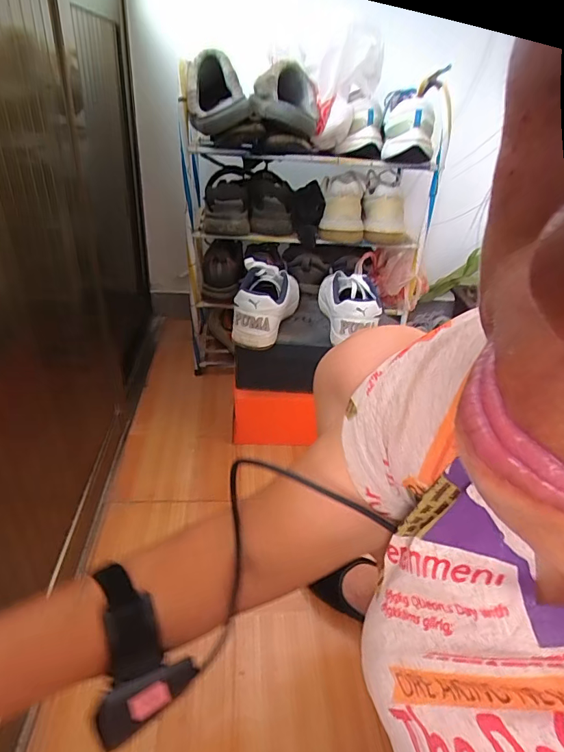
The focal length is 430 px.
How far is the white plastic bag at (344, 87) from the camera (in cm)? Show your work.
Endpoints: (361, 23), (329, 151)
True span ≈ 26.0 cm
Apparent span = √((361 − 329)² + (151 − 23)²) = 132 px
Distance = focal length × true span ÷ apparent span = 430 × 26.0 ÷ 132 = 84.7 cm
